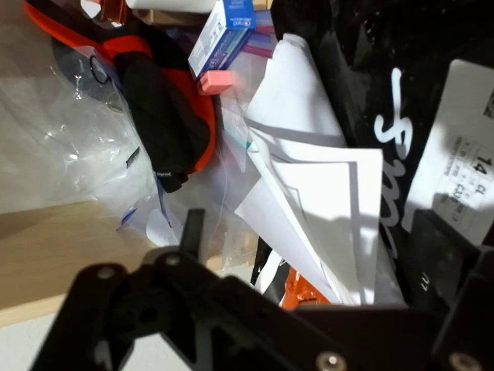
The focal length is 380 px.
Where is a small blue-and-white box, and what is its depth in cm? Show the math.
Location: (221, 41)
Endpoints: (203, 28), (240, 50)
Apparent span = sqrt((240 - 203)^2 + (50 - 28)^2) = 43 px
Real span ≈ 4.1 cm
Depth = focal length * real span / apparent span = 380 * 4.1 / 43 = 36.2 cm
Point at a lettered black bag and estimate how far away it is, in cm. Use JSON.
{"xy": [423, 102], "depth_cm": 19.0}
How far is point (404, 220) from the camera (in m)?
0.22
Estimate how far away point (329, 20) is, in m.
0.24
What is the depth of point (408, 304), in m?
0.24
